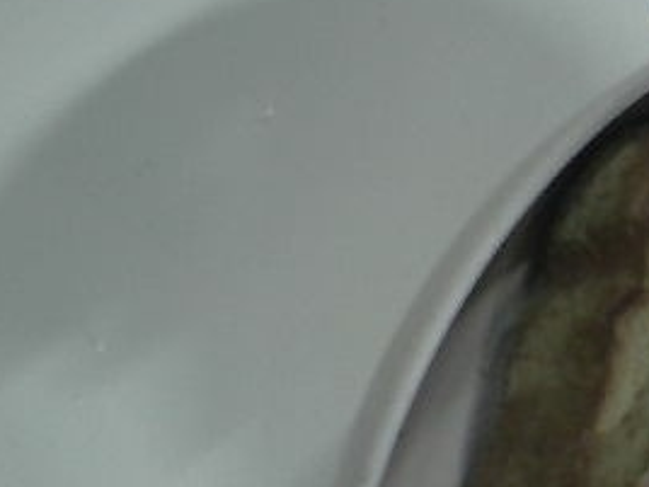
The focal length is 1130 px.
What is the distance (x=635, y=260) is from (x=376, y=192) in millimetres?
51

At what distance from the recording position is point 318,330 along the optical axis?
0.661ft

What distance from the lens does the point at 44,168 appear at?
0.17 m

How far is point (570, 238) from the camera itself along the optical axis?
177 mm

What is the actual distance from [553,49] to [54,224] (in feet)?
0.34

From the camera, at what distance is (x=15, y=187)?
0.17 metres

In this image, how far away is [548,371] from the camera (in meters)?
0.17

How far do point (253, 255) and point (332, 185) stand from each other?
1.9 cm

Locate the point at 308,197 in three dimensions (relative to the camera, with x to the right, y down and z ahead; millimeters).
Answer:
(-3, -8, 197)

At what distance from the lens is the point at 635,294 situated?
0.550ft

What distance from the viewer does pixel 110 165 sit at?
0.578 ft

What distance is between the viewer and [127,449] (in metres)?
0.18

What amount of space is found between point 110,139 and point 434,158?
64mm

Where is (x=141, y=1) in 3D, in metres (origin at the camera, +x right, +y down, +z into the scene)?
(-0.029, -0.038, 0.175)

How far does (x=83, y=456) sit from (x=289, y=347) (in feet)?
0.13

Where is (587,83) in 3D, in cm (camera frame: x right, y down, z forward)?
(5.2, -3.2, 22.6)

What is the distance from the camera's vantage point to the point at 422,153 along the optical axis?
0.682ft
